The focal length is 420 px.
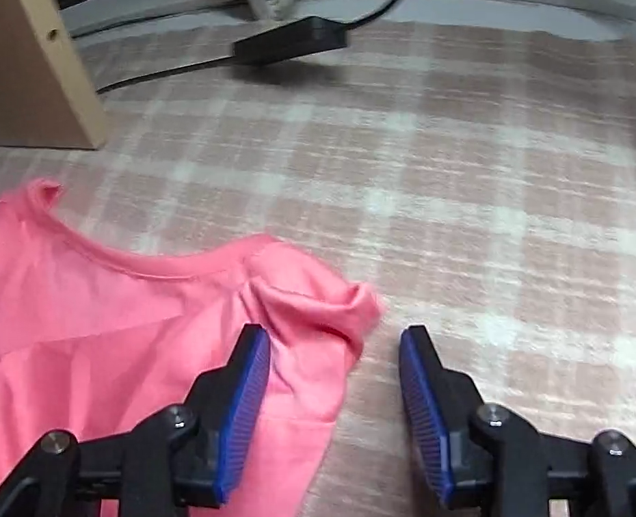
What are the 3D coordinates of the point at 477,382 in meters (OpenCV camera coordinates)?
(0.047, 0.038, 0.116)

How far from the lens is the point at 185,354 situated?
136 millimetres

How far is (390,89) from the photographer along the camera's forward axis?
17.6 cm

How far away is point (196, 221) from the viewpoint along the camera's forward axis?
17.1cm

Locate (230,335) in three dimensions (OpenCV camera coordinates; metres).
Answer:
(-0.029, 0.026, 0.138)

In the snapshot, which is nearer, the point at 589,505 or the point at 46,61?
the point at 589,505

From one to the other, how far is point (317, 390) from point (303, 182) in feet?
0.268

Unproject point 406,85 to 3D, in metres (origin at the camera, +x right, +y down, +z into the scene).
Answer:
(0.040, -0.077, 0.175)

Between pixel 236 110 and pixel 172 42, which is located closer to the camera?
pixel 236 110

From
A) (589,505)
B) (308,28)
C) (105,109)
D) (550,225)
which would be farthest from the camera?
(105,109)

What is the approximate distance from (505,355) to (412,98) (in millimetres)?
114

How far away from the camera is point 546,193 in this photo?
5.32 inches

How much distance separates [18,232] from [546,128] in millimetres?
262

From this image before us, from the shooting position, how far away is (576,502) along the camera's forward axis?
6.6 cm

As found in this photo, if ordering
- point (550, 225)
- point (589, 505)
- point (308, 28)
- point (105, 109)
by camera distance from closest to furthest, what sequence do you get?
point (589, 505), point (550, 225), point (308, 28), point (105, 109)

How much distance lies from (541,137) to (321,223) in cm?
9.4

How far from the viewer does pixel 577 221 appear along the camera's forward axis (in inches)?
5.02

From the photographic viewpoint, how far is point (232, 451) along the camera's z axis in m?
0.082

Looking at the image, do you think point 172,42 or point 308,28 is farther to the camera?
point 172,42

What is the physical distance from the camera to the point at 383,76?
0.593ft

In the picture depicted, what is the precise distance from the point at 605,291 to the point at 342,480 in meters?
0.102

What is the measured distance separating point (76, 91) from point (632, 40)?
0.994ft

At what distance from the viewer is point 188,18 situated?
258mm
